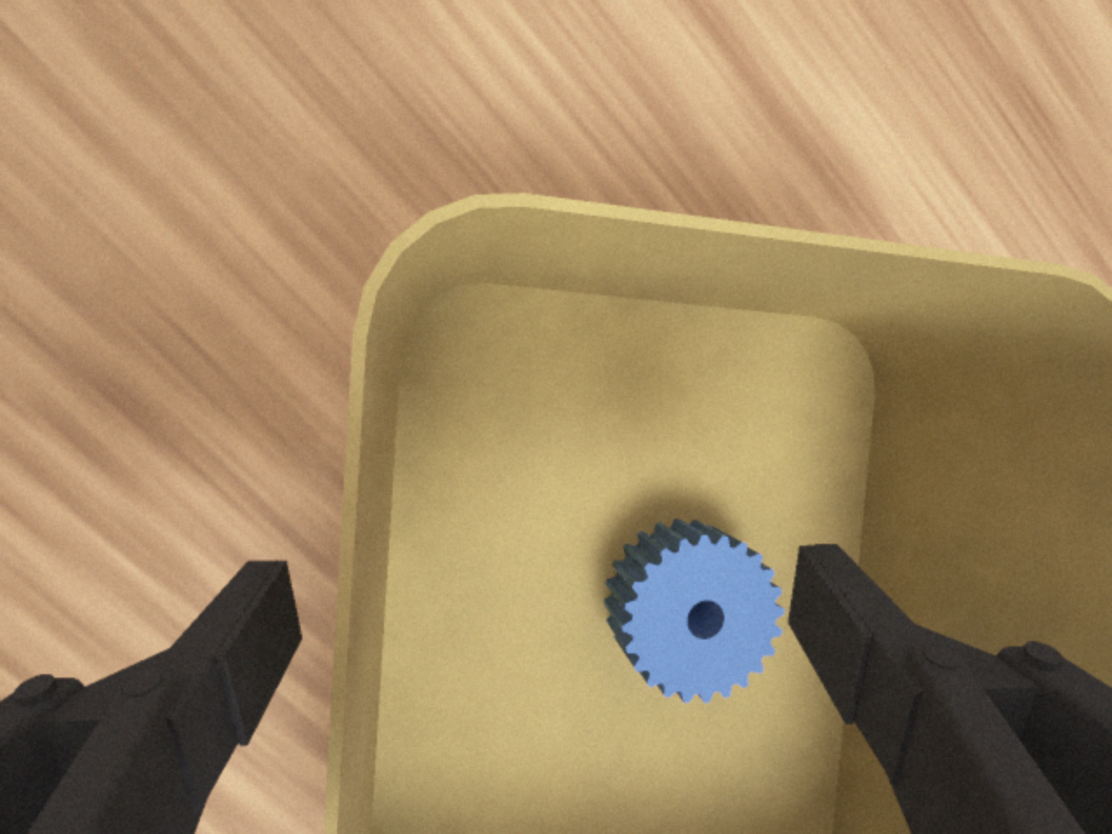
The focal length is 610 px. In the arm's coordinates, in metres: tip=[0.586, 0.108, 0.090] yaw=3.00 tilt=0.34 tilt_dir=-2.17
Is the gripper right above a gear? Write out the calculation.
Gear: pixel (714, 626)
Spot straight below the gripper: (514, 527)
Offset right in the image ≈ 0.053 m
Offset up in the image ≈ -0.028 m
Image right, in the arm's axes = (cos(yaw), sin(yaw)) = (cos(3.00), sin(3.00)) = (-0.990, 0.141)
Image up, in the arm's axes = (-sin(yaw), cos(yaw)) = (-0.141, -0.990)
Move = offset right × image right + offset up × image up = 0.053 × (-0.990, 0.141) + (-0.028) × (-0.141, -0.990) = (-0.049, 0.035) m
New position = tip + move = (0.586, 0.108) + (-0.049, 0.035) = (0.537, 0.143) m
Distance to move = √((-0.049)² + 0.035²) = 0.060 m
Lined up (within 0.02 m)? 0.060 ≥ 0.02, so no
